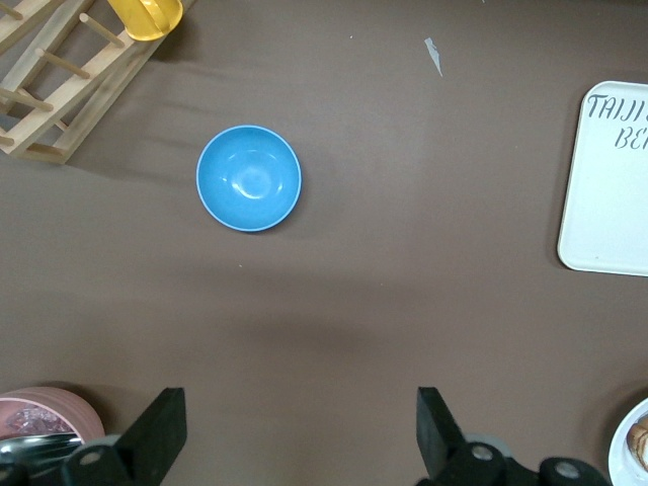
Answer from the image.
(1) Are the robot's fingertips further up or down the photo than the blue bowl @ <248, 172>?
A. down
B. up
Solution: A
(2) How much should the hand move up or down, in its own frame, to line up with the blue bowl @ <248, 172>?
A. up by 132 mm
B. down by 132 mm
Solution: A
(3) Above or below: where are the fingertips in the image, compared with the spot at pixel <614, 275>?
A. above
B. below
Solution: B
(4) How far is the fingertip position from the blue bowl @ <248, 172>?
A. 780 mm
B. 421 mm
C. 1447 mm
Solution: B
